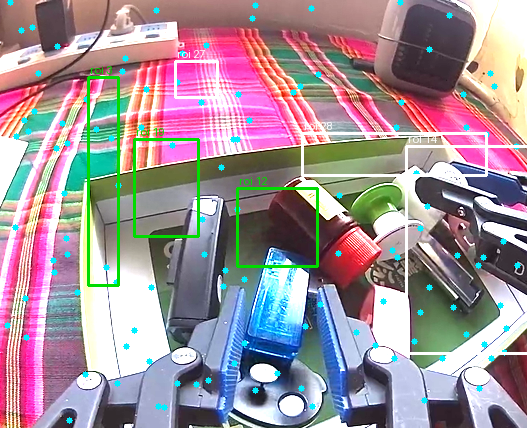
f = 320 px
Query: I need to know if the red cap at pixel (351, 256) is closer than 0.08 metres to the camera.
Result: no
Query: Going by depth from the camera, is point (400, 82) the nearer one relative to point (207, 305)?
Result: no
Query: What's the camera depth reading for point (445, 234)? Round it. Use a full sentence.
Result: The distance from the camera to point (445, 234) comes out to 0.19 metres.
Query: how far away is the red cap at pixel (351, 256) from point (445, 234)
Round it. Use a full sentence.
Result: Point (445, 234) and the red cap at pixel (351, 256) sit about 0.10 metres from each other.
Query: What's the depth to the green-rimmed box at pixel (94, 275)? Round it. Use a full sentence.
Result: The estimated depth of the green-rimmed box at pixel (94, 275) from the camera is 0.13 metres.
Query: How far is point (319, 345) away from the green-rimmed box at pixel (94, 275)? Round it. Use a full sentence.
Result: The straight-line distance between point (319, 345) and the green-rimmed box at pixel (94, 275) is 0.11 metres.
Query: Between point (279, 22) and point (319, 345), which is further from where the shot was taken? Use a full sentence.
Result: Between point (319, 345) and point (279, 22), the one lying at greater depth is point (279, 22).
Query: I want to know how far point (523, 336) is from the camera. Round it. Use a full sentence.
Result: The photo places point (523, 336) at a depth of 0.14 metres.
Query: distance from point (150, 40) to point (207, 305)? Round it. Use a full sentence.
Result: distance from point (150, 40) to point (207, 305) is roughly 0.31 metres
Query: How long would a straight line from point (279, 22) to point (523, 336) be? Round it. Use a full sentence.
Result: The segment joining point (279, 22) and point (523, 336) has a length of 0.52 metres.
